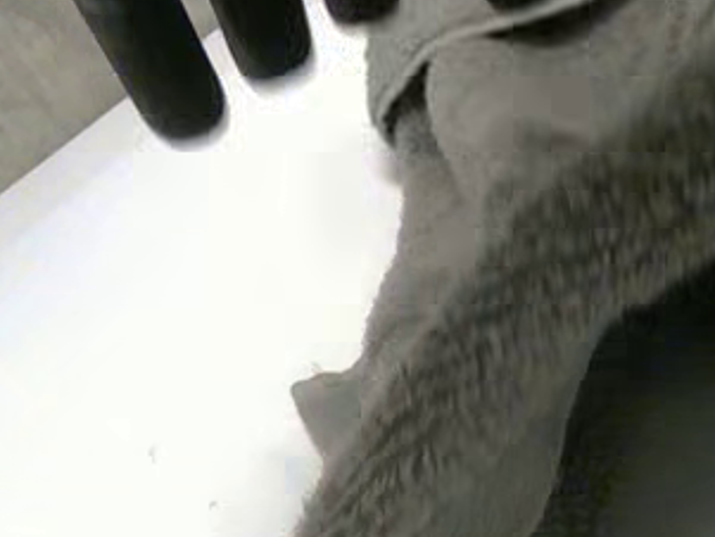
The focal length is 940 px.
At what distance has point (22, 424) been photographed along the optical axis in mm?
417

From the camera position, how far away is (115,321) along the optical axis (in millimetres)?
449

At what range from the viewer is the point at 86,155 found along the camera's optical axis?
2.394 ft

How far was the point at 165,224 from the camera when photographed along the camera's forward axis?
1.702 ft

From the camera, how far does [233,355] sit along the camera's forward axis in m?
0.368

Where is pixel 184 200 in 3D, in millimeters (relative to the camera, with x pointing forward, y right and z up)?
(531, -92, 37)

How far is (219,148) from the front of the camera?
0.567 metres

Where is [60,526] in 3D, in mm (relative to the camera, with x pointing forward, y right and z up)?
(338, -100, -88)

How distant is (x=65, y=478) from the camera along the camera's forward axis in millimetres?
361

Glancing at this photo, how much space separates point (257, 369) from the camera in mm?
352

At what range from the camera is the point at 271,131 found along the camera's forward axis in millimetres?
544

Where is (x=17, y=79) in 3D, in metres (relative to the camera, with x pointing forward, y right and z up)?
(0.783, -0.261, 0.148)
